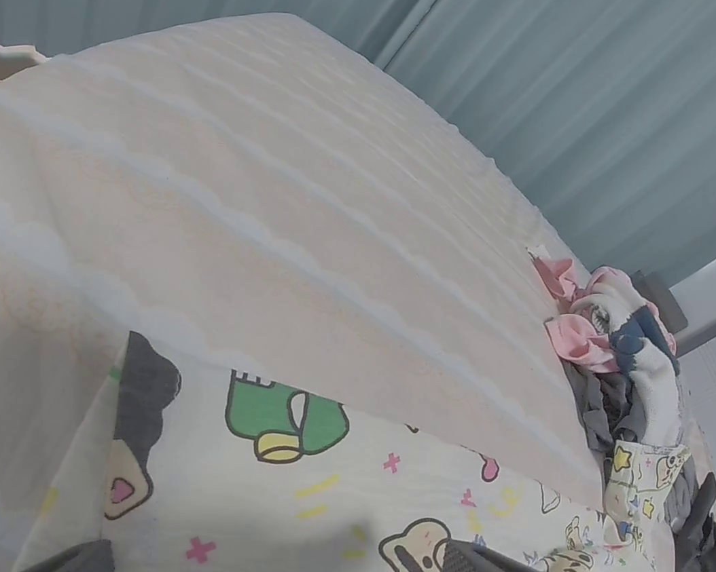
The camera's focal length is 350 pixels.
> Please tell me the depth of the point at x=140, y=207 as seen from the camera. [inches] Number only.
5.3
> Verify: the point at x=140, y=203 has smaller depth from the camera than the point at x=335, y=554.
No.
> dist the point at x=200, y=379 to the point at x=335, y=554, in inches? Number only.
2.8
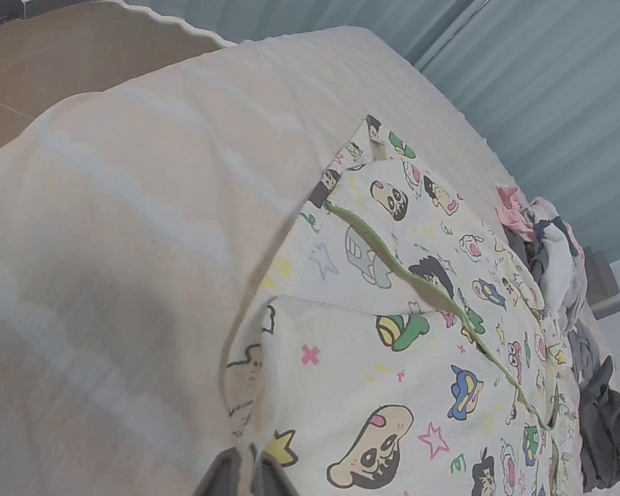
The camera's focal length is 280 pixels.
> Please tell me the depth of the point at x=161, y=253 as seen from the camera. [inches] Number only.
4.6
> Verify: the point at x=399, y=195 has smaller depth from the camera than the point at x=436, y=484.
No.
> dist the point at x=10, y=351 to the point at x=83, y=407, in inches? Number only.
1.4
